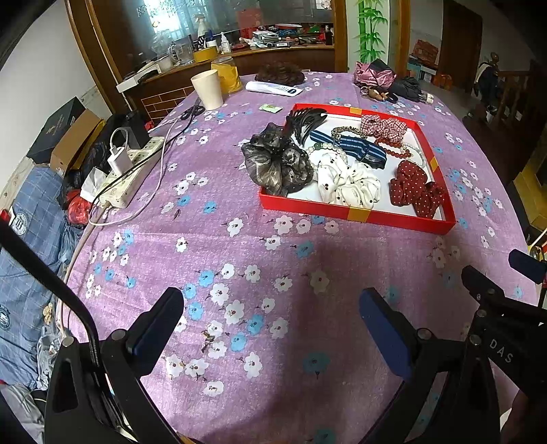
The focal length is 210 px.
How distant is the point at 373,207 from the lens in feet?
0.819

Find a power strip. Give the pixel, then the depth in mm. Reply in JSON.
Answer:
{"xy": [132, 174], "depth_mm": 332}

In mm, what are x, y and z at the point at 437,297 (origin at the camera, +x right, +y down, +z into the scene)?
(192, 80, 177)

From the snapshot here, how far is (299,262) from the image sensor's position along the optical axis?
0.754 feet

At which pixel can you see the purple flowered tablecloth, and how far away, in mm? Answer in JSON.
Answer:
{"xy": [260, 260], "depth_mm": 238}

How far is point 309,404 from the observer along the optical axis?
14.6 centimetres

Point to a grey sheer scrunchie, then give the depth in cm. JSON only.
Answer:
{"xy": [275, 161], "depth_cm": 25.1}

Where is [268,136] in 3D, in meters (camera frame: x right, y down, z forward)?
(-0.004, -0.115, 0.245)

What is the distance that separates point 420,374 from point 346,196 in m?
0.219

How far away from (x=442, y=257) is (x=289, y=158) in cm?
23.8

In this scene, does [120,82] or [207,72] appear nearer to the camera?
[207,72]

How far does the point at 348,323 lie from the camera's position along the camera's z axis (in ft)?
0.610

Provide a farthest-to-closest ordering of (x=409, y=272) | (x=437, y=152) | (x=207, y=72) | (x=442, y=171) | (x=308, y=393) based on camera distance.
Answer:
(x=207, y=72) → (x=437, y=152) → (x=442, y=171) → (x=409, y=272) → (x=308, y=393)

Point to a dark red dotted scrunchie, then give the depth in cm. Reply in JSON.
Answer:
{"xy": [415, 190], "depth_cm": 21.7}

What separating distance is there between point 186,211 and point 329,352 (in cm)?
26.5

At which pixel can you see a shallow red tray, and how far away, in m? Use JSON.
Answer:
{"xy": [356, 215], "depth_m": 0.236}

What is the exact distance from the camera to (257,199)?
0.932 ft

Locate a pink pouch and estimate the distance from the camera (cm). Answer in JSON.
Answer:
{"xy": [371, 73], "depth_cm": 41.7}

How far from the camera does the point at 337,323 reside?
188 mm

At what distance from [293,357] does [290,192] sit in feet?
0.661

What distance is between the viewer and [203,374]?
17.4cm

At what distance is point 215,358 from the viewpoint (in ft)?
0.600

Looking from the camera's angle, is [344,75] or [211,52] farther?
[211,52]
